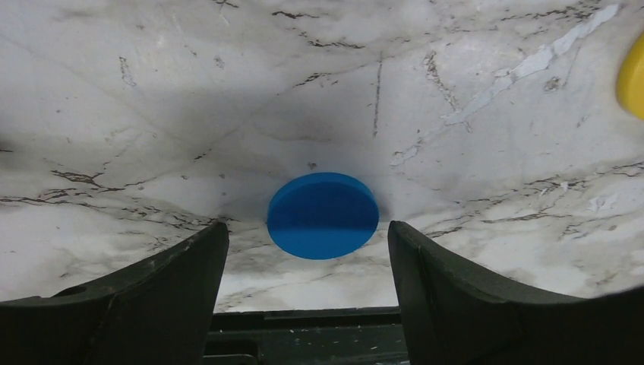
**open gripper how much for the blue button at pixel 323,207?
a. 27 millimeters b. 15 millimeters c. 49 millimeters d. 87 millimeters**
c.

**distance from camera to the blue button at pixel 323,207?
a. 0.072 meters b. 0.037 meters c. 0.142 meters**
c.

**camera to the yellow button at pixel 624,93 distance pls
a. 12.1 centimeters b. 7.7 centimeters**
a.

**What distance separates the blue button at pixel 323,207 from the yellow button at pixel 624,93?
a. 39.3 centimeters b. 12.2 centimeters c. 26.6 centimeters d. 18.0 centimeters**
b.

